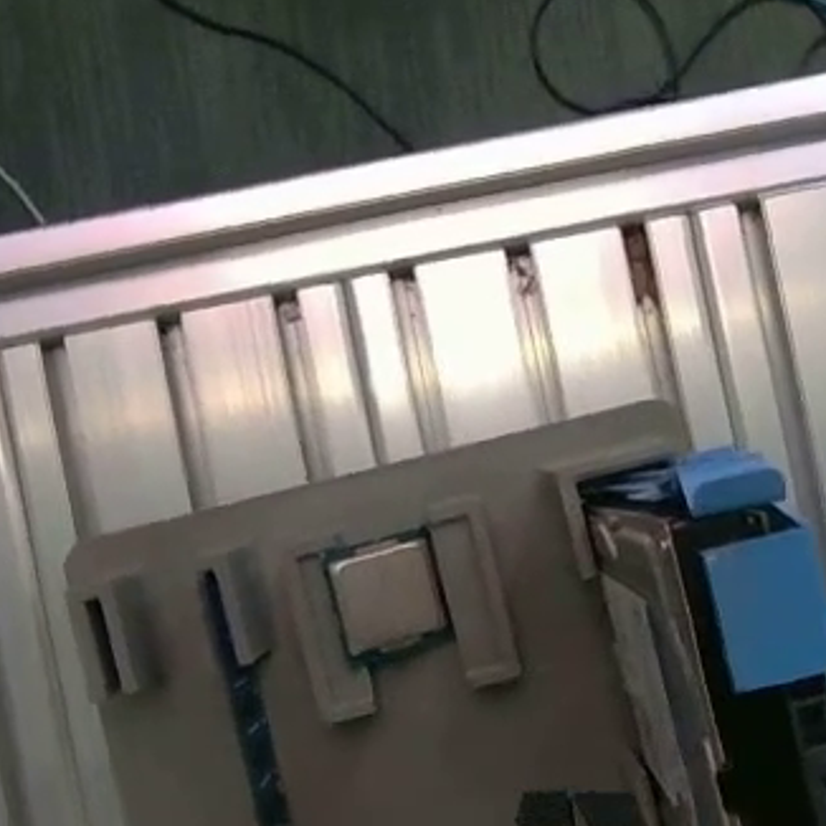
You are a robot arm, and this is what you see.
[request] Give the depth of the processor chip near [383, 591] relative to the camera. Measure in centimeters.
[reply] 31.8
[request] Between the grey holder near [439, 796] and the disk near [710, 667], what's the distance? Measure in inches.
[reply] 6.7
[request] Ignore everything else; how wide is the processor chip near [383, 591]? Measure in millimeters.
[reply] 32
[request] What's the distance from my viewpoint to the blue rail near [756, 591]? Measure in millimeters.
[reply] 179
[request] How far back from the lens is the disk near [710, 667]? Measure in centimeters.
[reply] 18.2
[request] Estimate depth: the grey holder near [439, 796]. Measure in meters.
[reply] 0.326
